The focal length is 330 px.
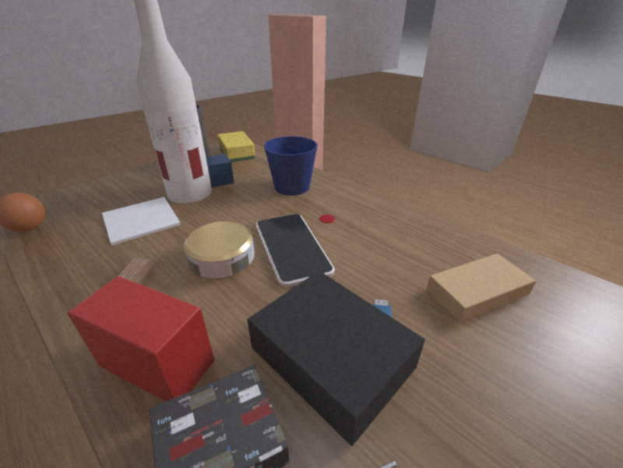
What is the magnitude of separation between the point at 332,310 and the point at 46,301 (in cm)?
33.0

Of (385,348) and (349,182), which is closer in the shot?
(385,348)

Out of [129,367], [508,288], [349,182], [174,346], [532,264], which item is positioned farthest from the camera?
[349,182]

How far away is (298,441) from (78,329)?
0.205m

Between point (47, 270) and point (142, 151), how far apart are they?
7.303 feet

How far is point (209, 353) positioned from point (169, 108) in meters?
0.357

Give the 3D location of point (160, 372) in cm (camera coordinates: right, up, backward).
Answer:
(-11.4, -10.5, -25.4)

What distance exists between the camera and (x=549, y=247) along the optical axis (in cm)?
146.4

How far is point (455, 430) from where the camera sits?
10.59 inches

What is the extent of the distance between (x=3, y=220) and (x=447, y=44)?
2.218 m

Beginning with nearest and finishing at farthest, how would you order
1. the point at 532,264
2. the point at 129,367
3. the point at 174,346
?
the point at 174,346, the point at 129,367, the point at 532,264

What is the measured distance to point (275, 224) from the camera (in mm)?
501

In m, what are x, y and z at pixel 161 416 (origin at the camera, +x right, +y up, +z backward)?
(-0.112, -0.136, -0.250)

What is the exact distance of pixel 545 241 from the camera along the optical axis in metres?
1.502

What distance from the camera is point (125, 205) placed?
56.2 centimetres

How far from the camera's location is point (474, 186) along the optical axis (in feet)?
6.369

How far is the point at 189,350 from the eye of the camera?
278mm

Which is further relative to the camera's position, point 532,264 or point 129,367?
point 532,264

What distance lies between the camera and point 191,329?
274 mm

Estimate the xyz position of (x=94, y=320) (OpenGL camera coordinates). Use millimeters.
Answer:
(-172, -69, -265)

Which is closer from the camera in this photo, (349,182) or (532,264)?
(532,264)

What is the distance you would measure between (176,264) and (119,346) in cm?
18.4

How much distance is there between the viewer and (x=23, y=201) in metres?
0.472
